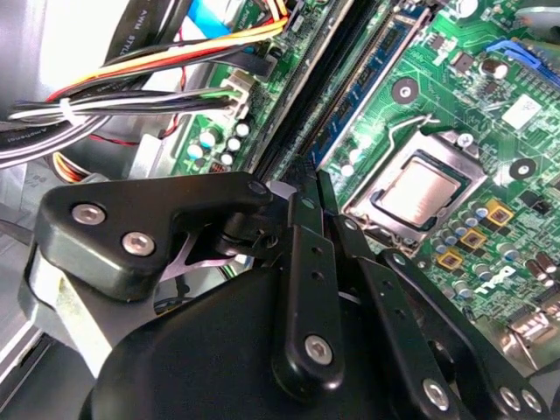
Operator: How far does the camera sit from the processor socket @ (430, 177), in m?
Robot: About 0.174 meters
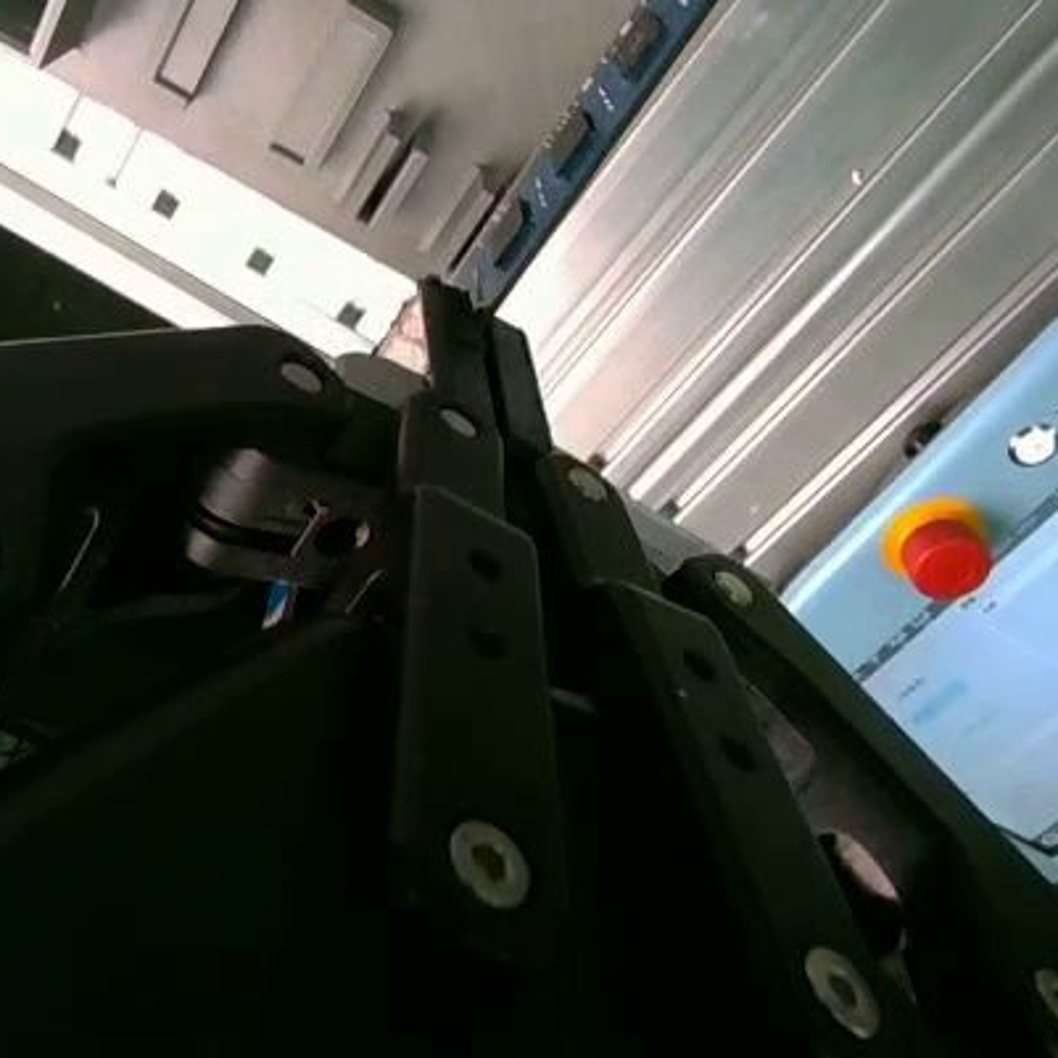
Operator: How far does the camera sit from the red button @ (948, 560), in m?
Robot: About 0.374 meters
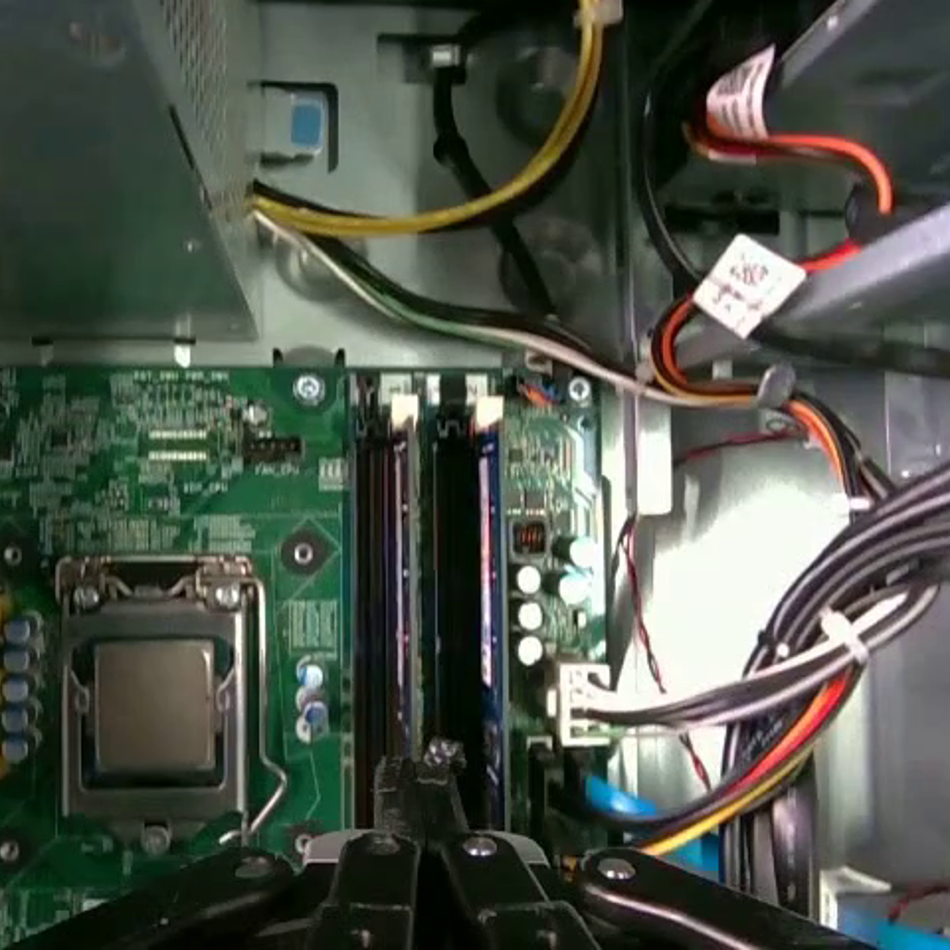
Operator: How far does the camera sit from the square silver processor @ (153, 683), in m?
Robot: About 0.197 meters
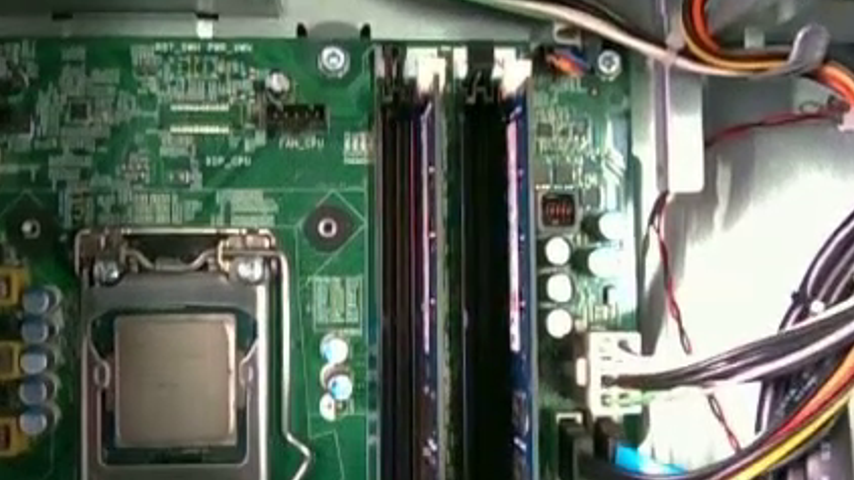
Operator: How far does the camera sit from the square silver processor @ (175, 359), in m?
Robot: About 0.198 meters
